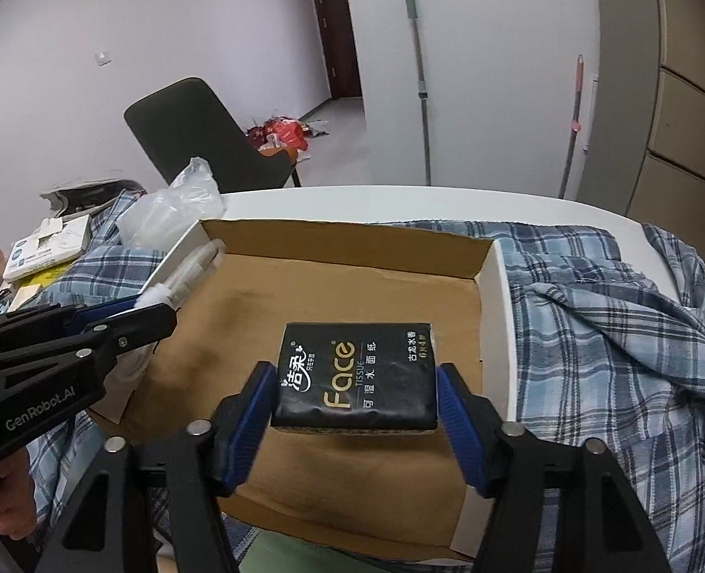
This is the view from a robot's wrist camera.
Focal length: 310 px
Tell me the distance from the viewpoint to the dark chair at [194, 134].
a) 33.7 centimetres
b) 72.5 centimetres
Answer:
b) 72.5 centimetres
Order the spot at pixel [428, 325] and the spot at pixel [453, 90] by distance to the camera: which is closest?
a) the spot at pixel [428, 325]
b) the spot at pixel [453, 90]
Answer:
a) the spot at pixel [428, 325]
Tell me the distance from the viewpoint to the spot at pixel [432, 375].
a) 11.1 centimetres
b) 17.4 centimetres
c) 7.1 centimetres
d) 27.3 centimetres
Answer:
a) 11.1 centimetres
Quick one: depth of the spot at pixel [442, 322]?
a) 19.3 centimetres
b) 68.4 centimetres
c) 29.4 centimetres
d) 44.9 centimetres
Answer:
a) 19.3 centimetres
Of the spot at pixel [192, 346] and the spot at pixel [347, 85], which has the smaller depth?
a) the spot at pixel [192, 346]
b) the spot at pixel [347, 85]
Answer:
a) the spot at pixel [192, 346]
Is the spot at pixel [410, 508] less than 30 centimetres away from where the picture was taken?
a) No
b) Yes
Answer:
b) Yes
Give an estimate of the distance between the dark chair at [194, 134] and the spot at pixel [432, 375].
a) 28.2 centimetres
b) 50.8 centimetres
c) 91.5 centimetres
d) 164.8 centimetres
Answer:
c) 91.5 centimetres
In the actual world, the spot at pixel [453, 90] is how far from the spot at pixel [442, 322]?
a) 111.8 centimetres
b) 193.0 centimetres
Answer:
a) 111.8 centimetres
